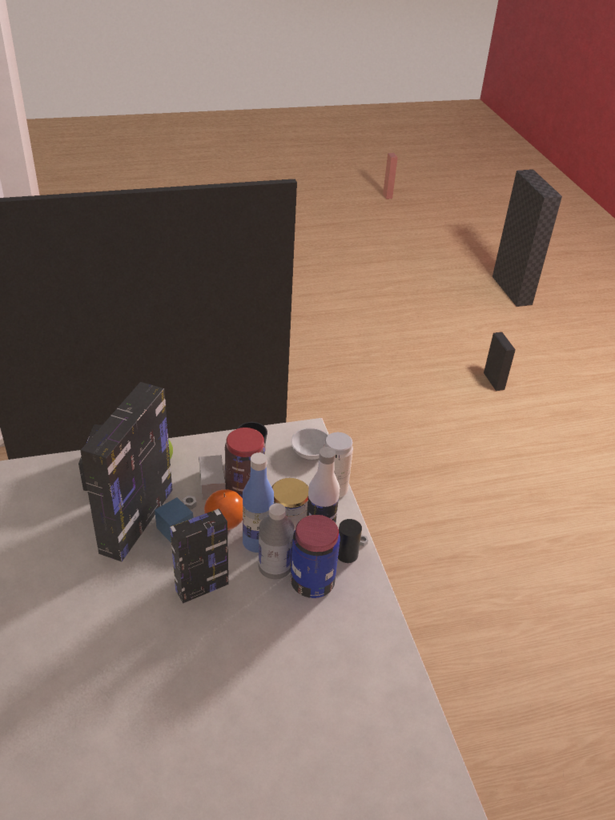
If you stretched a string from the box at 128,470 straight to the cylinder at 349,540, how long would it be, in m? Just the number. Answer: 0.44
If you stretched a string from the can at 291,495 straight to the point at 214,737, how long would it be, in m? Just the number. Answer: 0.53
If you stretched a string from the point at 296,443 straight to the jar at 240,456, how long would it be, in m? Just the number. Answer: 0.24
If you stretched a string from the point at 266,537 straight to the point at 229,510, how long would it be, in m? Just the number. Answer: 0.14
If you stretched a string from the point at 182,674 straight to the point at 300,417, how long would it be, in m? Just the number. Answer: 1.95
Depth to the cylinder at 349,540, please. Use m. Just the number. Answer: 1.57
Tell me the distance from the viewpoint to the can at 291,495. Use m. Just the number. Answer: 1.70
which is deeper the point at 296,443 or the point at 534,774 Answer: point at 534,774
